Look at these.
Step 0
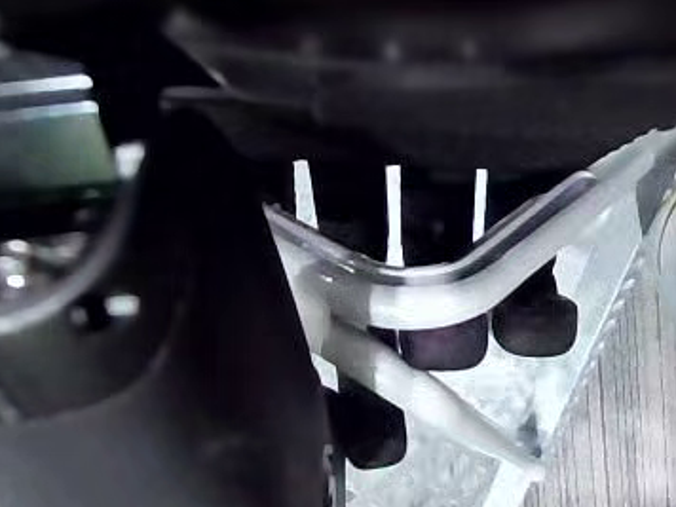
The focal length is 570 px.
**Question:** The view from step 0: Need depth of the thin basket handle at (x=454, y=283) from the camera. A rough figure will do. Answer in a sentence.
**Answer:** It's roughly 3 inches from the lens.

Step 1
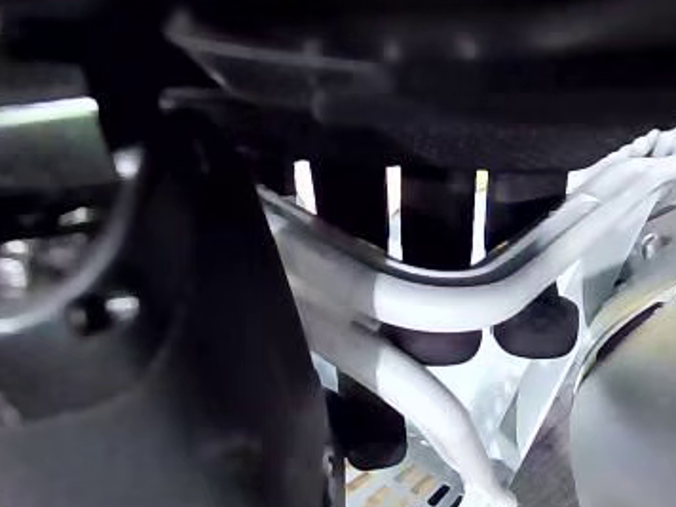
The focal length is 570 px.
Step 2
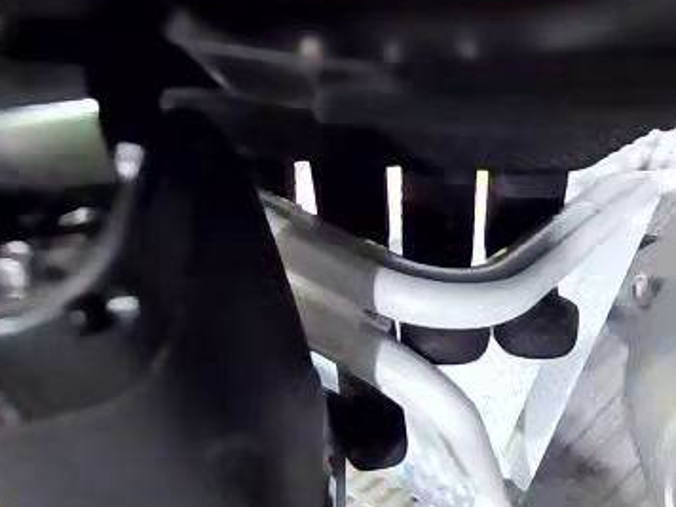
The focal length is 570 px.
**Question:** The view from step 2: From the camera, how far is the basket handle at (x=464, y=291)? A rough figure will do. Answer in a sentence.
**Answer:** It's 3 inches away.

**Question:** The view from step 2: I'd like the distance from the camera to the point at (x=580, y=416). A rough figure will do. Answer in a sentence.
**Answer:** I'd estimate 25 inches.

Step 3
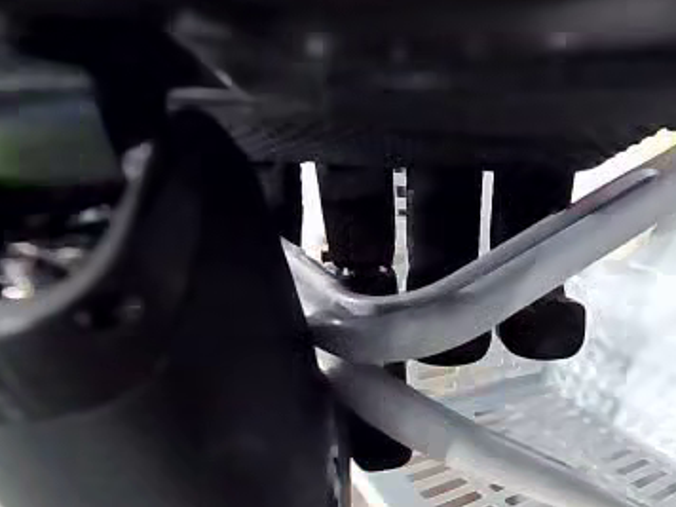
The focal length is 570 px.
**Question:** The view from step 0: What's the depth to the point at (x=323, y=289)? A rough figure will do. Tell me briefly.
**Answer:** About 3 inches.

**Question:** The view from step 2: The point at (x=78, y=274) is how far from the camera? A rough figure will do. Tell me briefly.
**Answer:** About 2 inches from the camera.

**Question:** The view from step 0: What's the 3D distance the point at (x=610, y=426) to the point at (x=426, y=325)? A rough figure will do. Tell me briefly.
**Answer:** About 25 inches apart.

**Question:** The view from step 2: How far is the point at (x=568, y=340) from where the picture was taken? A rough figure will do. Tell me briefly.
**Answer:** Roughly 5 inches.

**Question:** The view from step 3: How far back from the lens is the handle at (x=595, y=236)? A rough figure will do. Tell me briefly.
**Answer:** 3 inches or so.

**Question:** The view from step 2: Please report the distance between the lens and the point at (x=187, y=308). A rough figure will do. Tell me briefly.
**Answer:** Roughly 2 inches from the viewpoint.

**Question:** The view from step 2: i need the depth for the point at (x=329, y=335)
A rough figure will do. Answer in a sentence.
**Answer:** I'd say 3 inches.

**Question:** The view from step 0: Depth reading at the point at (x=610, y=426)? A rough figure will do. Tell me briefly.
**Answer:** Roughly 24 inches from the viewpoint.

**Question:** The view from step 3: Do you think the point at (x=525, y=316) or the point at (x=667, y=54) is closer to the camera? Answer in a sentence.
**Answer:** The point at (x=667, y=54) is nearer.

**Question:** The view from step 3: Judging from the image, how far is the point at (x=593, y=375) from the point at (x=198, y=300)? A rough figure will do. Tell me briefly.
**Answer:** About 13 inches apart.

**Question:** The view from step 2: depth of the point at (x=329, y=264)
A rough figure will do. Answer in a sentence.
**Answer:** I'd say 3 inches.

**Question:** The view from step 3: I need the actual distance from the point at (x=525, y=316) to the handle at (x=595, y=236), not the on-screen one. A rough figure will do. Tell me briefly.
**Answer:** 1 inch or so.

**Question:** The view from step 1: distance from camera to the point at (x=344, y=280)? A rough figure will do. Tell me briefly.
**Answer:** Around 3 inches.

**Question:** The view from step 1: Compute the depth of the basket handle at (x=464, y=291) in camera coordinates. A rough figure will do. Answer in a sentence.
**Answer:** The camera is 3 inches from the basket handle at (x=464, y=291).

